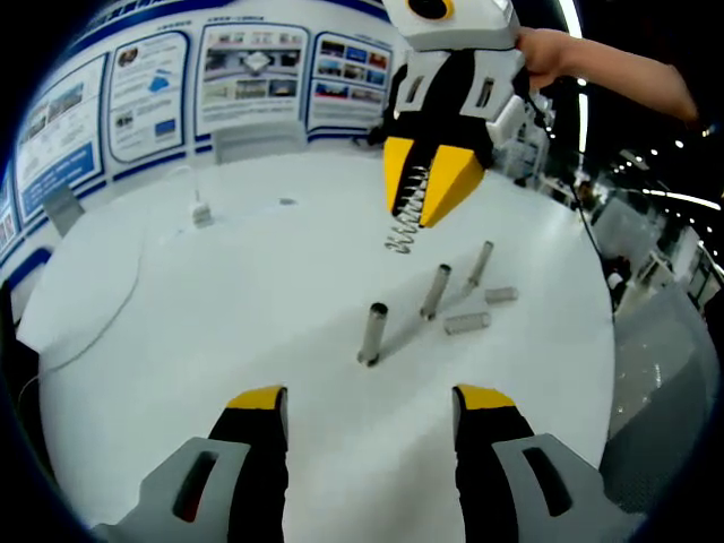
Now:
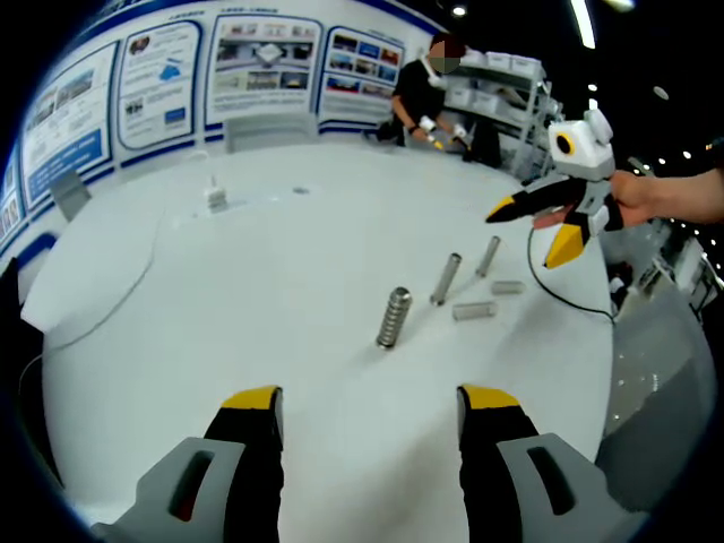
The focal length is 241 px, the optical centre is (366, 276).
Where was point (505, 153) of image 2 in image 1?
[496, 152]
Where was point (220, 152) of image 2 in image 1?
[208, 163]
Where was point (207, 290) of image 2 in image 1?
[192, 310]
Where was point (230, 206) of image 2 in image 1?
[215, 221]
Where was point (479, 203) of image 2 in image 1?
[470, 205]
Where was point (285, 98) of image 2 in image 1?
[274, 107]
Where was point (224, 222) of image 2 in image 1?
[209, 237]
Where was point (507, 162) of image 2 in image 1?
[498, 161]
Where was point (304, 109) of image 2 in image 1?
[294, 116]
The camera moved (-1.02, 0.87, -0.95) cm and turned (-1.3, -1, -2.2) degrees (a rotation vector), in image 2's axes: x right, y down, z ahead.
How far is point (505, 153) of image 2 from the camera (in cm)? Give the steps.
Same point in image 1: (496, 152)
Lens distortion: too large to triangulate
Depth by eye ~ 253.5 cm
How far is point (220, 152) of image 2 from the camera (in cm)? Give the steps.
Same point in image 1: (208, 163)
Lens distortion: too large to triangulate
Depth by eye ~ 137.4 cm
